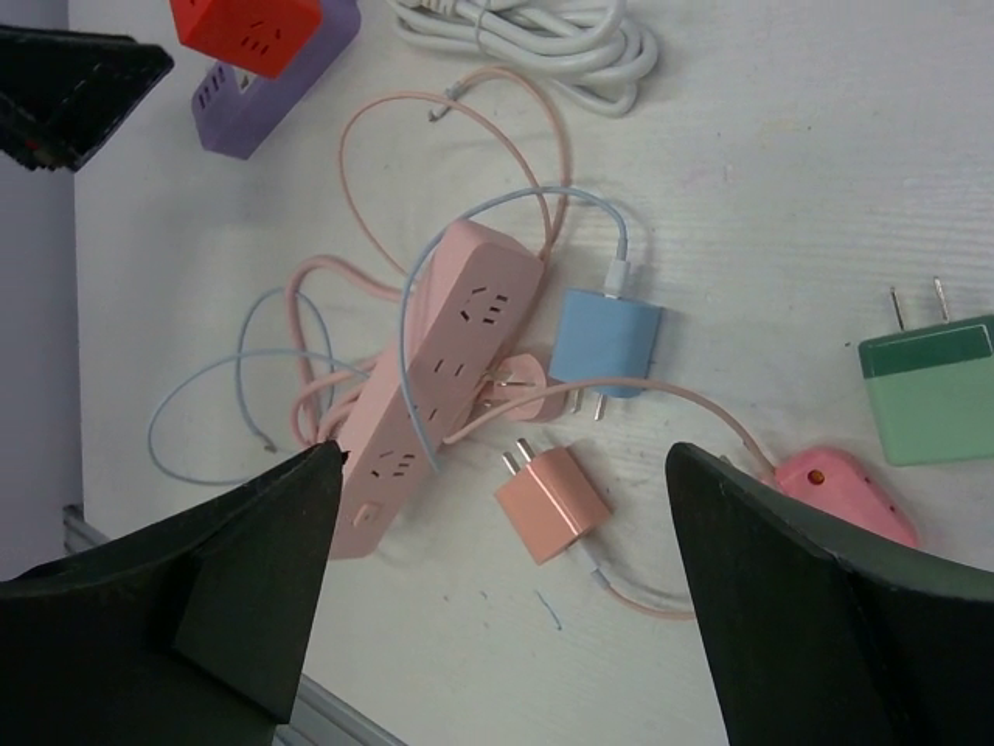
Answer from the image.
**If the camera had to face the pink plug near (823, 477) squarely, which way would it rotate, right or left?**
right

**Which direction, left or right, should a viewer glance to move from the pink plug near (823, 477) over to the socket near (474, 294) in this picture?**
left

**Suppose someone exchanges the positions of the socket near (474, 294) and the purple plug near (239, 108); where would the purple plug near (239, 108) sit relative to the socket near (474, 294) in the photo, right or left?**
right

**To approach the purple plug near (239, 108), should a gripper at the image's centre head right or left in the picture?**
left

**After turning the picture upside down, would the pink plug near (823, 477) end up nearer the top edge than the socket near (474, 294)?**
yes

**Scanning the photo from top to bottom, do you reach the pink plug near (823, 477) before the socket near (474, 294)?**
no

